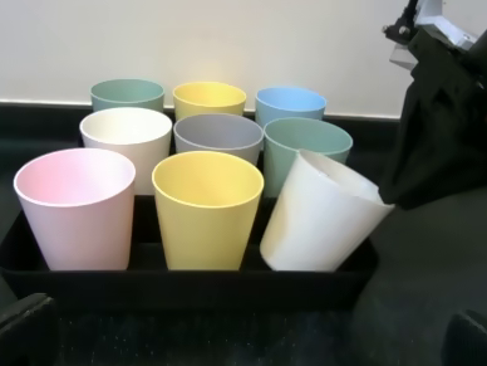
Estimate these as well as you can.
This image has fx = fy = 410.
<question>Verify: width of the white cup at column 320, row 214 > 3.8 inches? Yes or no?</question>
<answer>no</answer>
<question>What is the Euclidean distance between the yellow cup at column 207, row 208 and the tray at column 177, row 283? (in inches)</question>
<answer>My estimate is 2.3 inches.</answer>
<question>Would a ruler show the pink cup at column 77, row 208 as wider than 1.6 inches? Yes or no?</question>
<answer>yes</answer>
